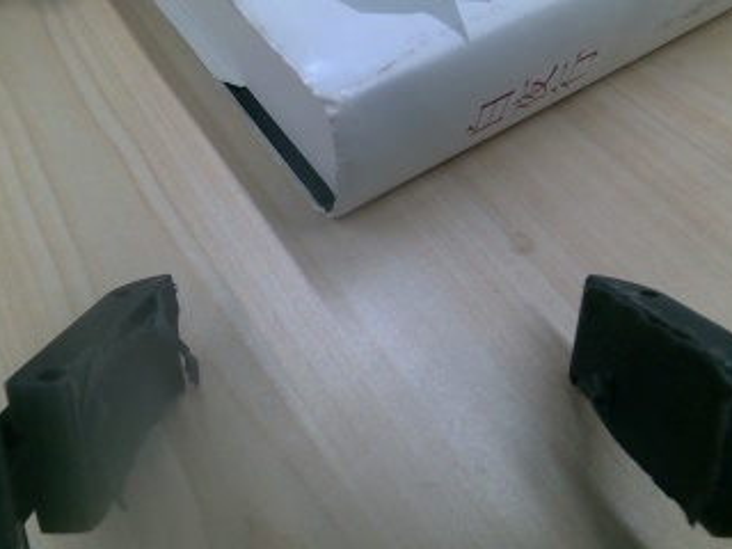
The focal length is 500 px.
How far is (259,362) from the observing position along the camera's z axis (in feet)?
0.331

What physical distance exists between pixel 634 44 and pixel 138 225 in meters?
0.137

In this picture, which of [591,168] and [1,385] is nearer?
[1,385]

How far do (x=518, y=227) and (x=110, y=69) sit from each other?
0.125m

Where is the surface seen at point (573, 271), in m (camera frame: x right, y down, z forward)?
(0.047, -0.001, 0.116)

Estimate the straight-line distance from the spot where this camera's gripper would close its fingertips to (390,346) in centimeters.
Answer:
1.3

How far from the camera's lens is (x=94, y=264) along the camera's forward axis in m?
0.110

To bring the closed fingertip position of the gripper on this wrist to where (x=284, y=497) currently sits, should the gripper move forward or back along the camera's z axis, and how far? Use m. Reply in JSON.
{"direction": "back", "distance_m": 0.024}

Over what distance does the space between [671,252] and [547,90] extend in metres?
0.049

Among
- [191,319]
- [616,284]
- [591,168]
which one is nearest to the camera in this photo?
[616,284]

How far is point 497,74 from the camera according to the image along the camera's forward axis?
0.107 meters

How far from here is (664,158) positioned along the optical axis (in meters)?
0.134

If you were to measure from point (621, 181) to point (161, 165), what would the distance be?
0.118 metres

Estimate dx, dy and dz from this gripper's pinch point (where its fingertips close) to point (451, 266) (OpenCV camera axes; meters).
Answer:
(0.019, -0.008, 0.002)

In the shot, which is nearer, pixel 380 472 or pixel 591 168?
pixel 380 472

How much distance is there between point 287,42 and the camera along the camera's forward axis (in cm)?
9.1

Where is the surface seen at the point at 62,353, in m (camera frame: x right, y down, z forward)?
(-0.039, 0.010, 0.061)

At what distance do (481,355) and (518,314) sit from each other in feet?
0.043

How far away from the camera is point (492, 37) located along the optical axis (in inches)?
3.88

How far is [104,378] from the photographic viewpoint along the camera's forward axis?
2.50 inches

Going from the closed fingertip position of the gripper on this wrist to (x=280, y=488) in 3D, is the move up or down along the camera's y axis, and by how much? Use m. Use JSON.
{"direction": "down", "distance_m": 0.033}

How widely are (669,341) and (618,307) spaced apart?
0.033ft

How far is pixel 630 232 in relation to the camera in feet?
0.401

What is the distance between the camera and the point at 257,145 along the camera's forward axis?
0.130m

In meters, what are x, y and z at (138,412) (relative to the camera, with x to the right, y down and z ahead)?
(-0.034, 0.021, 0.073)

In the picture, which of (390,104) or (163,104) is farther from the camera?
(163,104)

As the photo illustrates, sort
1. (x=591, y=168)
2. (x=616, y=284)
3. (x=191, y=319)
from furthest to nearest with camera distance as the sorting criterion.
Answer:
1. (x=591, y=168)
2. (x=191, y=319)
3. (x=616, y=284)
